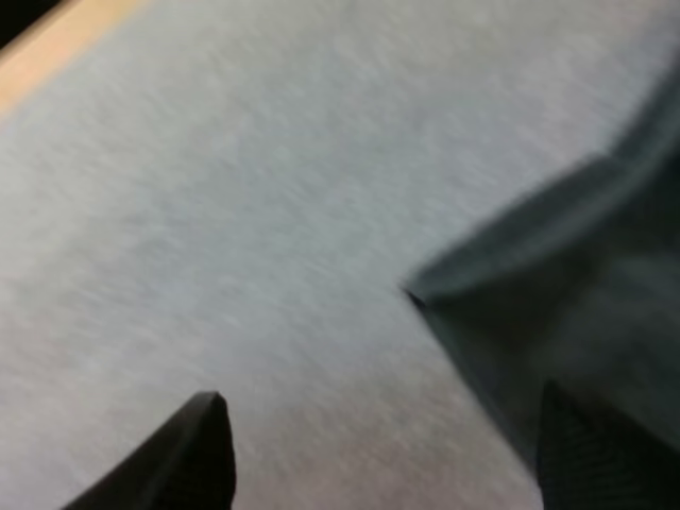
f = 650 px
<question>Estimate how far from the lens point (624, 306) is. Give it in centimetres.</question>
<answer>Approximately 32.2 cm.</answer>
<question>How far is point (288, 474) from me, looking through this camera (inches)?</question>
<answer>Approximately 13.7 in.</answer>
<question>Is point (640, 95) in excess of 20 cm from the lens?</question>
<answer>Yep.</answer>
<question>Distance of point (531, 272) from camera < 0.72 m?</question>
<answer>Yep.</answer>
